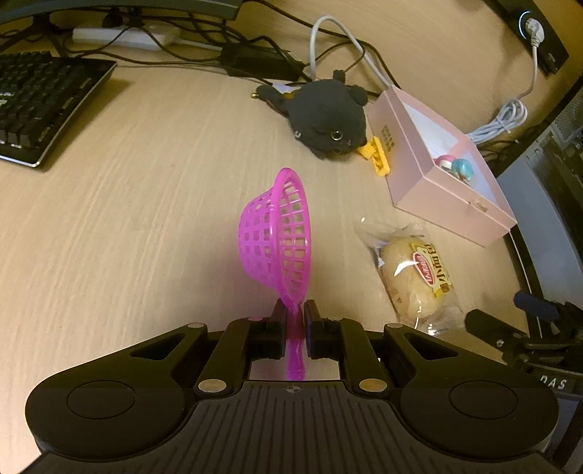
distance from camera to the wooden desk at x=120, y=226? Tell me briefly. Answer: It's roughly 15.2 cm from the lens.
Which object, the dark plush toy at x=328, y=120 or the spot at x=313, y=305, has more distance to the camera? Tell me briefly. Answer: The dark plush toy at x=328, y=120.
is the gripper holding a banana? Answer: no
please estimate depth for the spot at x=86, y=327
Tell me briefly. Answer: The camera is 11.3 cm from the spot at x=86, y=327.
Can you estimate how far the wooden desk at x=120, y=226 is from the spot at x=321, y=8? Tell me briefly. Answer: About 38.7 cm, straight-line.
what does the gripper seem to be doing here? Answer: picking up or placing a magenta scoop
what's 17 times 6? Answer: 102
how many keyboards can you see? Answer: one
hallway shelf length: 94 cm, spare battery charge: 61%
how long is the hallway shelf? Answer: 94 cm
